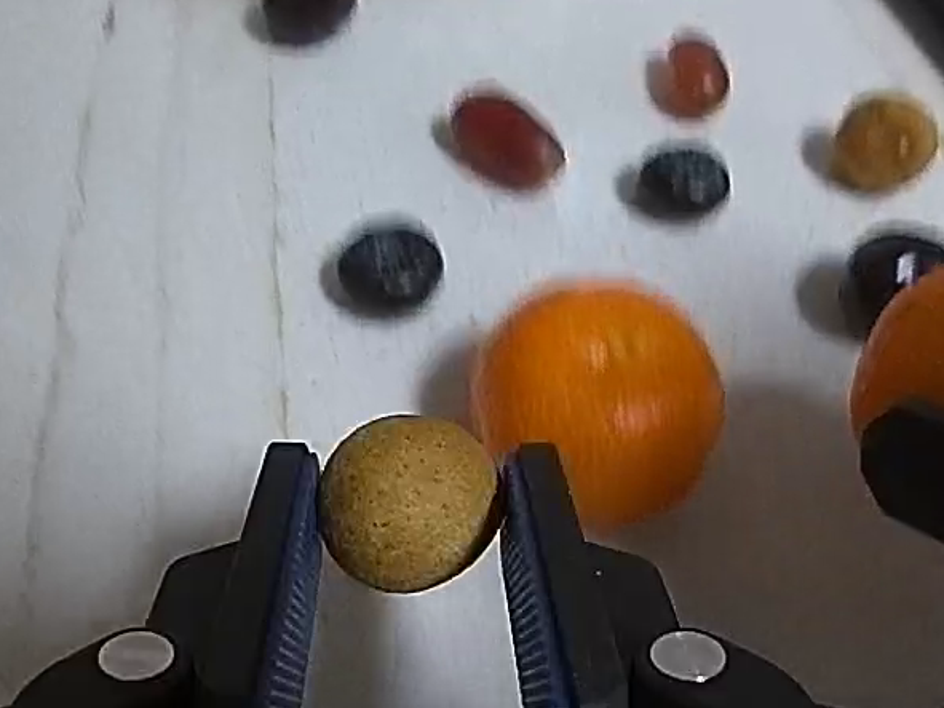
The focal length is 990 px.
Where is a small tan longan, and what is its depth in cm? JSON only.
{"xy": [409, 507], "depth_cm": 11.0}
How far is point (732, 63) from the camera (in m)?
0.278
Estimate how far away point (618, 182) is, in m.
0.240
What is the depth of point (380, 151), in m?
0.245
